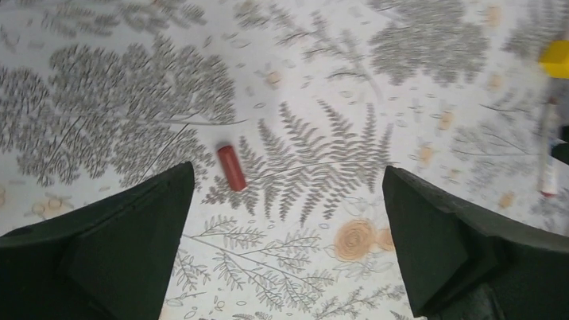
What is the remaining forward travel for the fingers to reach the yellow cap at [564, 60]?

163 millimeters

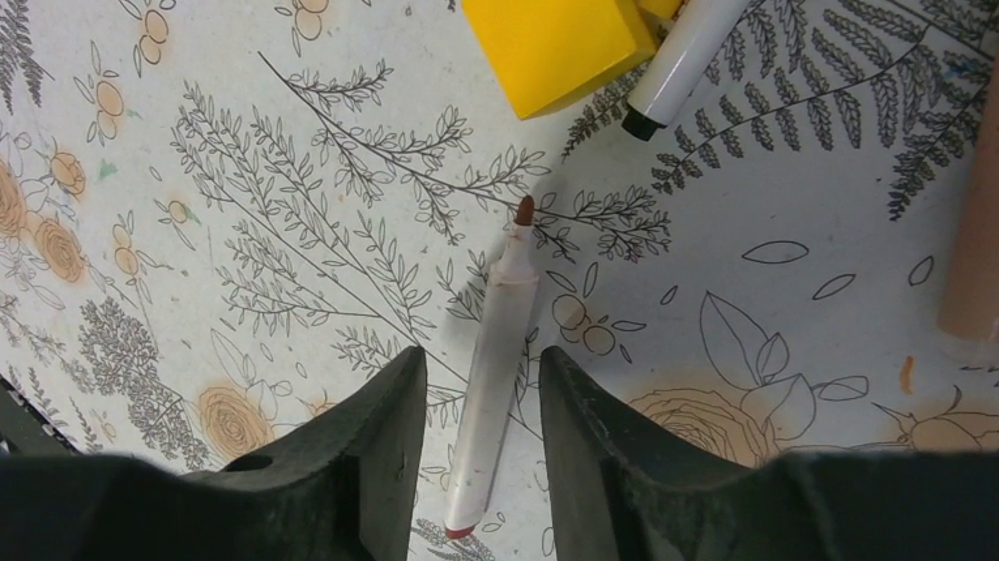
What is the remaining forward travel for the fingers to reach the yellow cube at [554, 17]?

18 millimeters

